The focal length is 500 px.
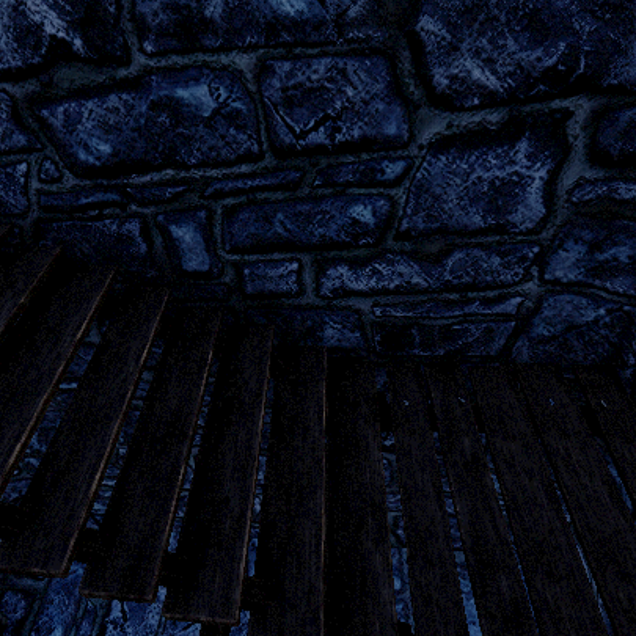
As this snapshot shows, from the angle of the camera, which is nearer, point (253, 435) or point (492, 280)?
point (253, 435)

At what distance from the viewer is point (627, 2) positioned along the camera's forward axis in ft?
7.61

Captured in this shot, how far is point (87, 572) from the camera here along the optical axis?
222 centimetres

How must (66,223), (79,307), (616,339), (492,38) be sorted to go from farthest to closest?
(616,339)
(66,223)
(79,307)
(492,38)

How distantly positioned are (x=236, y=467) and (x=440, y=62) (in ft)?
7.65

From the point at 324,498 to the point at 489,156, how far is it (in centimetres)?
207

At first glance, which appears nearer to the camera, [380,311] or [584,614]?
[584,614]

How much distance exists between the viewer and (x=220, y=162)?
284cm

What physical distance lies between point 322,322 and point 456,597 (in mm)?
1774

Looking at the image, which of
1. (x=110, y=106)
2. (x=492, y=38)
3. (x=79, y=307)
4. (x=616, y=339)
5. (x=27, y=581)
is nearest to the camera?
(x=492, y=38)

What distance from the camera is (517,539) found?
2929mm

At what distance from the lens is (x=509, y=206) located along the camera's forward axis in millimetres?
3050

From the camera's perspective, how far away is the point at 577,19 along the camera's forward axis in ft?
7.74

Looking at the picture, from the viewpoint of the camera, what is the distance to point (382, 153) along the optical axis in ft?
9.21

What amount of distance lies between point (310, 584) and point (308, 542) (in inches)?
7.6

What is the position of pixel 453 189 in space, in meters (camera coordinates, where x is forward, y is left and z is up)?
(2.97, -0.75, 0.76)

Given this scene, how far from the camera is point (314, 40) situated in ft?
7.82

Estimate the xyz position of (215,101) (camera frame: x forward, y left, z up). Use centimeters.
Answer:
(259, 56, 119)

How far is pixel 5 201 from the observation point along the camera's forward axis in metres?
3.03

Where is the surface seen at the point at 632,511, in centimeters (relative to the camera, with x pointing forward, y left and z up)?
(399, -211, -129)

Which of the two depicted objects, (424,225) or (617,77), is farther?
(424,225)

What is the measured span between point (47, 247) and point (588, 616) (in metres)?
3.53

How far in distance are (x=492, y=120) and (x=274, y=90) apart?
1.15m
